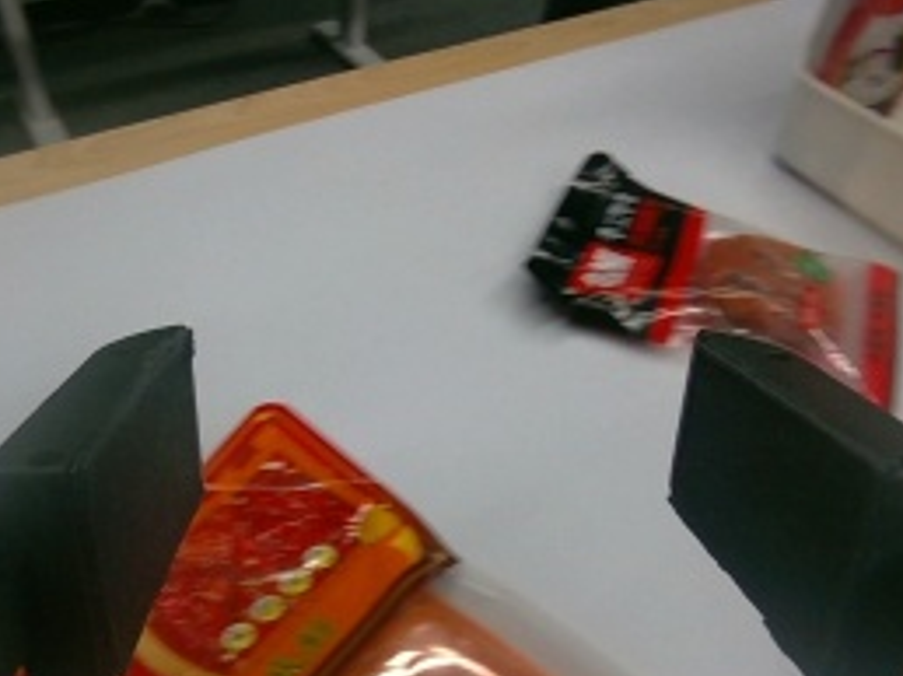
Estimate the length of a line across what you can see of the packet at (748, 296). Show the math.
Actual size ≈ 15.2 cm
Edges: (556, 220), (894, 355)
Size in the image = sqrt((894 - 556)^2 + (355 - 220)^2) = 364 px
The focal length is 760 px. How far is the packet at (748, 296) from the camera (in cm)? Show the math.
Depth = focal length * actual size / size in the image = 760 * 15.2 / 364 = 31.7 cm
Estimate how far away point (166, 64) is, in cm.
183.1
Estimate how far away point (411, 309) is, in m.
0.328
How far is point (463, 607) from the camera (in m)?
0.237
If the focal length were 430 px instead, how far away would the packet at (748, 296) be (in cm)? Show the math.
Depth = focal length * actual size / size in the image = 430 * 15.2 / 364 = 18.0 cm
